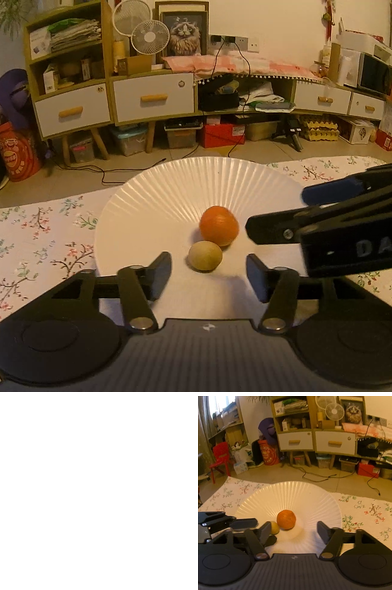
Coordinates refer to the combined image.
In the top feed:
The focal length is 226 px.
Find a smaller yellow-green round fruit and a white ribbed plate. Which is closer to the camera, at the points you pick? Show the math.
Smaller yellow-green round fruit: pixel (205, 255), depth ≈ 17.3 cm
White ribbed plate: pixel (161, 205), depth ≈ 22.1 cm
Depths: 17.3 < 22.1
Closer: smaller yellow-green round fruit
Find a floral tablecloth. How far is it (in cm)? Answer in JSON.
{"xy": [34, 241], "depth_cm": 20.1}
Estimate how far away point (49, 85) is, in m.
0.697
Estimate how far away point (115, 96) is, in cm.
81.9
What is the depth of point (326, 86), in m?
1.019
